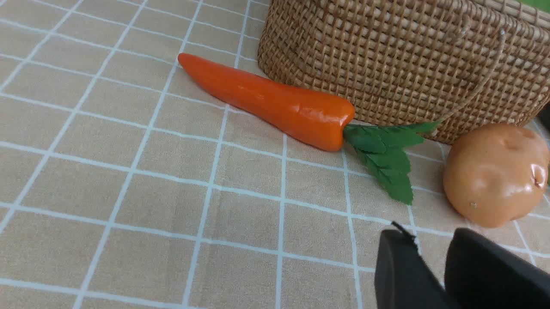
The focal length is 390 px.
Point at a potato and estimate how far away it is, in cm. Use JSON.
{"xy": [494, 174], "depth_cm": 27.1}
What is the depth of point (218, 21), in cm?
40.8
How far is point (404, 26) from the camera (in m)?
0.277
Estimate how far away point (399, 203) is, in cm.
30.4
